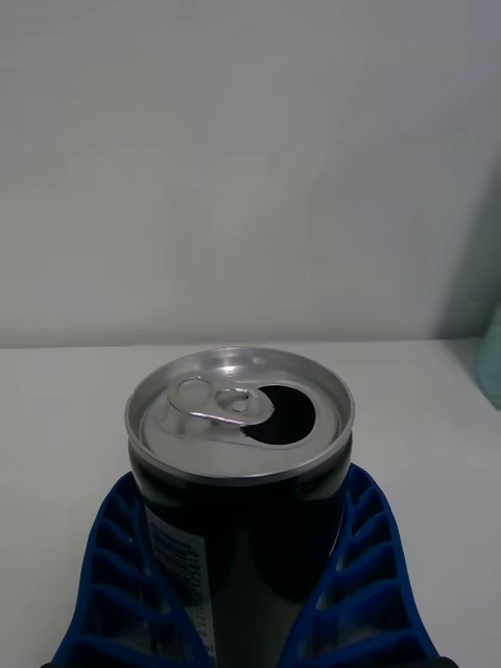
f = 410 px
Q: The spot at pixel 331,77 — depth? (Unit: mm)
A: ~249 millimetres
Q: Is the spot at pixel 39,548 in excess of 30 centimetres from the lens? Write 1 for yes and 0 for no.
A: 0
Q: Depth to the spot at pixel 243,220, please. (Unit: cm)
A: ~29.8 centimetres
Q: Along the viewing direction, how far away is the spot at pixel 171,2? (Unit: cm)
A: ~22.4 centimetres
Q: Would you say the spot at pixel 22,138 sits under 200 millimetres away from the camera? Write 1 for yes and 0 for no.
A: 0
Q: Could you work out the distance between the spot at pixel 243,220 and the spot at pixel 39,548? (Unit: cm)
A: ~23.6 centimetres
